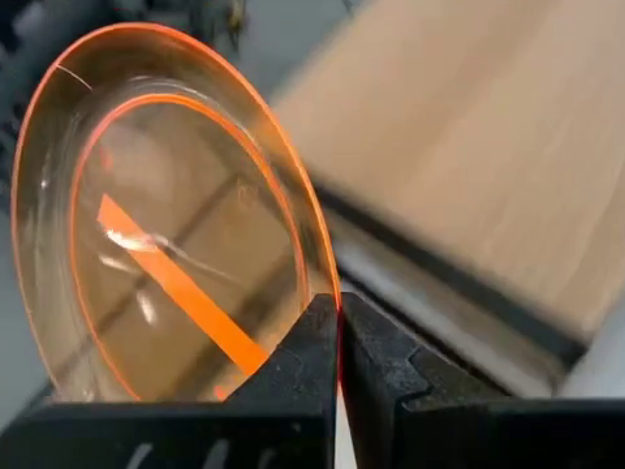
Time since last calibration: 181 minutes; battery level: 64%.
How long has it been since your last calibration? 181 minutes
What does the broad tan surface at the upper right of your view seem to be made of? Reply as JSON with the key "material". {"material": "wood"}
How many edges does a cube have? 12 edges
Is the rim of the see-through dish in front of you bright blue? No, the rim of the dish is bright orange.
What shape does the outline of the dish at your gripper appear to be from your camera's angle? It appears as a tilted oval.
So how far away from us is the spot at 509,145 in this picture (inches)? Maybe 7.3 inches.
For point 344,132 and point 145,309, whose distance to the camera is larger? Farther: point 344,132
